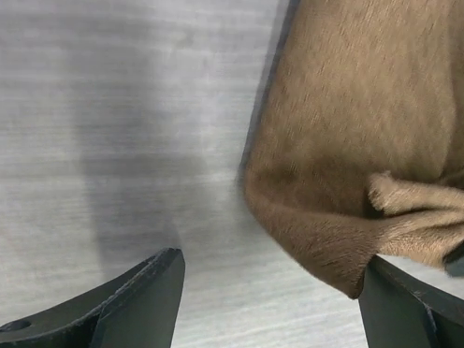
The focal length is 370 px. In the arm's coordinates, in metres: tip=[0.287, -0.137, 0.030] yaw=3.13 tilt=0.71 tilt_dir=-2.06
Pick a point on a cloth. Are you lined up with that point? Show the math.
Cloth: at (410, 97)
Spot straight below the gripper: (253, 246)
Error right in the picture ≈ 0.075 m
Error up in the picture ≈ 0.066 m
Picture right, in the arm's axes = (cos(yaw), sin(yaw)) = (cos(3.13), sin(3.13)) = (-1.000, 0.012)
Picture up, in the arm's axes = (-sin(yaw), cos(yaw)) = (-0.012, -1.000)
Move = error right · picture right + error up · picture up = 0.075 · (-1.000, 0.012) + 0.066 · (-0.012, -1.000) = (-0.076, -0.065) m
Target = tip + move = (0.287, -0.137) + (-0.076, -0.065) = (0.211, -0.202) m
Distance to move = √((-0.076)² + (-0.065)²) = 0.100 m
Lined up (within 0.02 m)? 0.100 ≥ 0.02, so no
